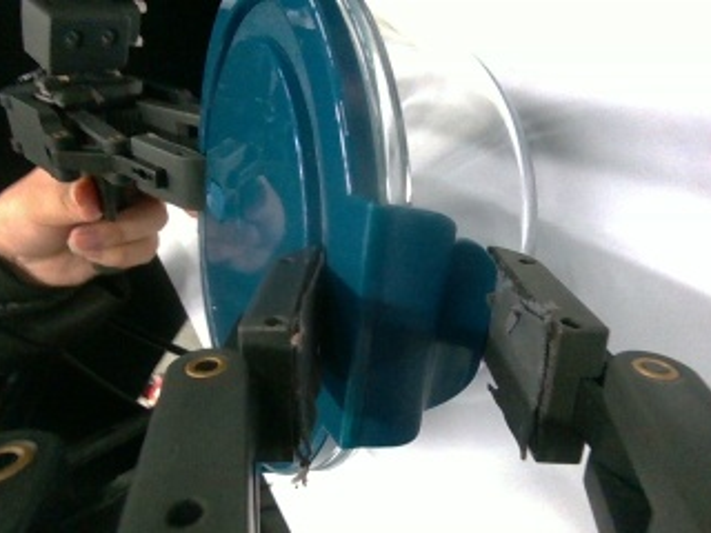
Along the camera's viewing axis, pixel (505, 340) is 0.090 meters out.
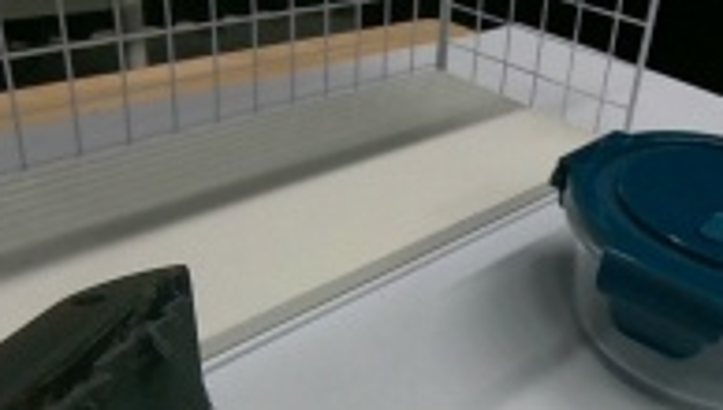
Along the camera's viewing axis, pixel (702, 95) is 0.626 meters out.
